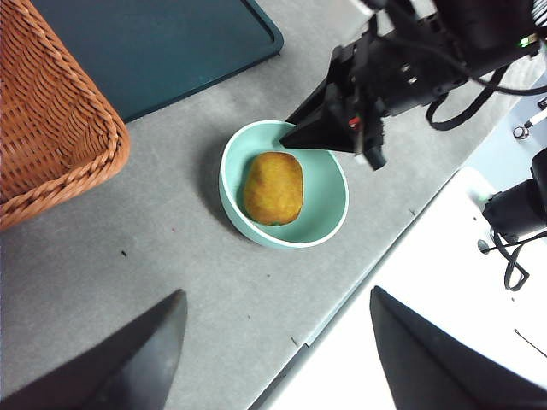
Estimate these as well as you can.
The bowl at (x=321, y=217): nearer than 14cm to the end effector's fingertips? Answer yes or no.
no

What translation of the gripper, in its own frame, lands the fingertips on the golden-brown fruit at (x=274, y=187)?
left 0.5cm, down 3.2cm, forward 21.5cm

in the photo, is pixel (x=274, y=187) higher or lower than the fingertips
higher

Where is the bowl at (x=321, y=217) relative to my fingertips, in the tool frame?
right 3.8cm, down 6.5cm, forward 22.8cm

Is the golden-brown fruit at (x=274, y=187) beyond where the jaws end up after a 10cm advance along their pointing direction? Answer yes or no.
yes

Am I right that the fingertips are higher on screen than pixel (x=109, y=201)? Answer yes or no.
no

